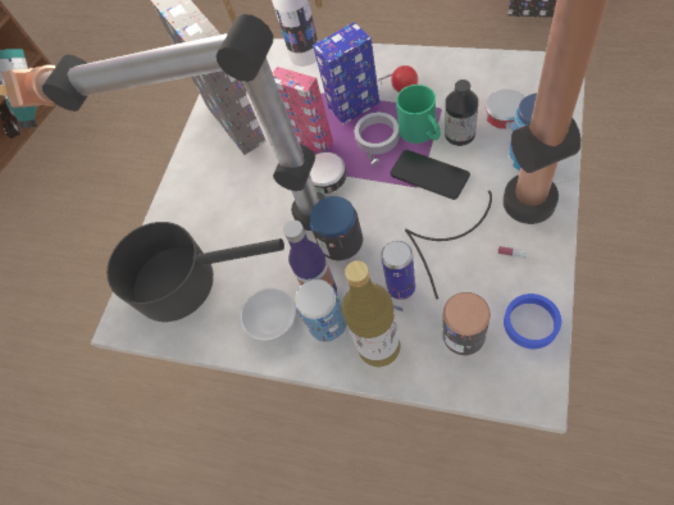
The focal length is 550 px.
Looking through the camera, the spot at pixel <664, 8> is about 2179mm away.
Looking at the bottle near <460, 114> and the spot at pixel <628, 287>, what sits nearer the lens is the bottle near <460, 114>.
The depth of the jar near <336, 227> is 978mm.
The estimated depth of the box near <217, 82> from the camera is 1050mm.
The segment joining the spot at pixel <155, 246> and the bottle near <460, 114> has a length of 657mm.
